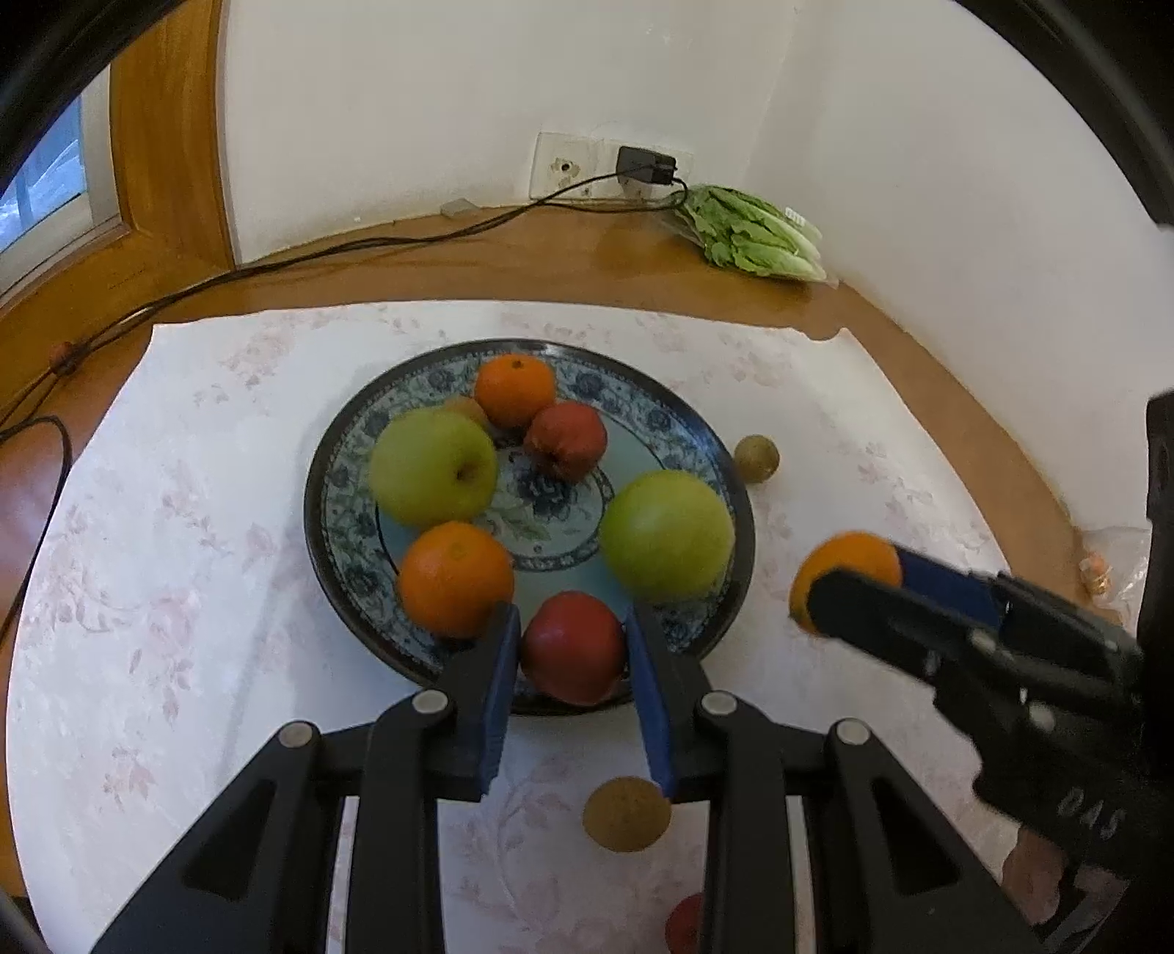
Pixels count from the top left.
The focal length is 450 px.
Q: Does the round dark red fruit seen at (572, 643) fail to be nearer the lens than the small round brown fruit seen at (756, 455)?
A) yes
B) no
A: B)
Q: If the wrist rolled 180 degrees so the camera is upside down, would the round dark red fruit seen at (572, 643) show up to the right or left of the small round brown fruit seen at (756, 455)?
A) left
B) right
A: B)
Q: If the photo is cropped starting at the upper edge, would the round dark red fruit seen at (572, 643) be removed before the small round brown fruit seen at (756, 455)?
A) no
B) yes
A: A)
